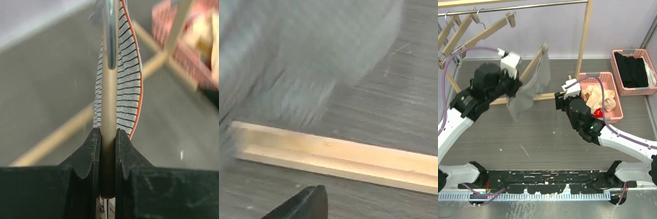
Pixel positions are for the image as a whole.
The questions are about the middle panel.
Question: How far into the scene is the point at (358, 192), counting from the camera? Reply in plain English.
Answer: Approximately 39.4 centimetres.

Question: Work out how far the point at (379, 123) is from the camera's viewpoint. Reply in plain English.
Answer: Looks like 43.6 centimetres.

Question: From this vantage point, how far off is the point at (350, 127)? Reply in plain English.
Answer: About 43.7 centimetres.

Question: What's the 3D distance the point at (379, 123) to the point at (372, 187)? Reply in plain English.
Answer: I'd say 6.8 centimetres.

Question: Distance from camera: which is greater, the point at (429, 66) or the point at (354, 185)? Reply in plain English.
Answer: It would be the point at (429, 66).

